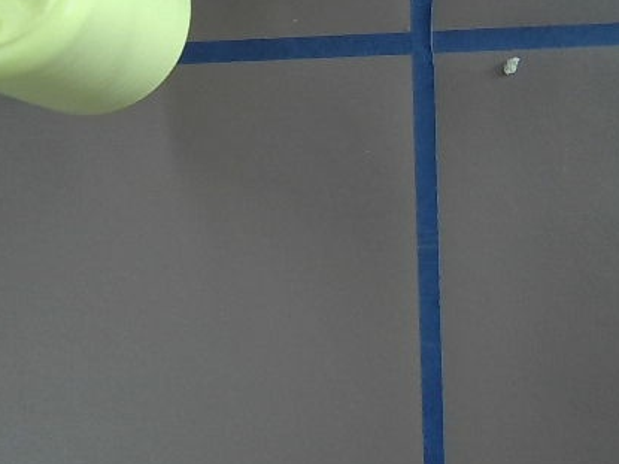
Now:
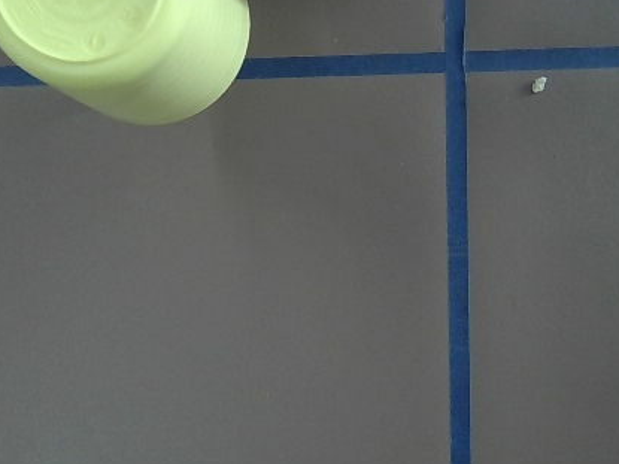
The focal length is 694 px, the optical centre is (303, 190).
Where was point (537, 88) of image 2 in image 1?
[509, 70]
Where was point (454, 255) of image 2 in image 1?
[423, 247]
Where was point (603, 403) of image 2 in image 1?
[581, 399]
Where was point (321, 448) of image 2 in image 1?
[287, 450]
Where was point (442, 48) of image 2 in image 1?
[408, 28]
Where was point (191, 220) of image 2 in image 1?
[146, 214]
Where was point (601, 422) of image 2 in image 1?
[580, 420]
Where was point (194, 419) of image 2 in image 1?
[154, 422]
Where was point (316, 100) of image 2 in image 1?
[276, 85]
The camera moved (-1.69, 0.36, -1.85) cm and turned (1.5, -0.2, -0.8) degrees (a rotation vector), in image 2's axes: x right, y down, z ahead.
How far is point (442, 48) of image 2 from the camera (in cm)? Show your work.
Same point in image 1: (408, 28)
Lens distortion: small
With the camera's turn undone = (408, 28) rotated by (-1.5, 0.2, 0.8) degrees = (412, 48)
Shift in x = 412 - 442 = -30 px
Pixels from centre = 412 - 303 = 109 px
Depth = (focal length * move right - pixels from centre * move ahead) / shift = (694 * (-1.69) - 109 * (-1.85)) / (-30) = (-1172.86 - (-201.65)) / (-30) = -971.21 / (-30) = 32.4 cm
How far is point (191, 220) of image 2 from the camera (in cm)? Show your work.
Same point in image 1: (146, 214)
Lens distortion: small
With the camera's turn undone = (146, 214) rotated by (-1.5, 0.2, 0.8) degrees = (148, 230)
Shift in x = 148 - 191 = -43 px
Pixels from centre = 148 - 303 = -155 px
Depth = (focal length * move right - pixels from centre * move ahead) / shift = (694 * (-1.69) - (-155) * (-1.85)) / (-43) = (-1172.86 - 286.75) / (-43) = -1459.61 / (-43) = 33.9 cm
